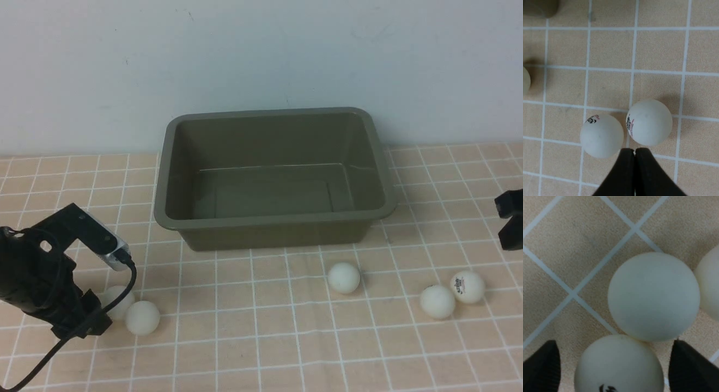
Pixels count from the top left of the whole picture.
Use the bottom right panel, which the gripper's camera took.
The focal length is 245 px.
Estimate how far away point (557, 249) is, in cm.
12.6
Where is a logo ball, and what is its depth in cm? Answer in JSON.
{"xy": [619, 365], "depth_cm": 9.2}
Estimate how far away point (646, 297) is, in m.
0.095
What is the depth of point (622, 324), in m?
0.102
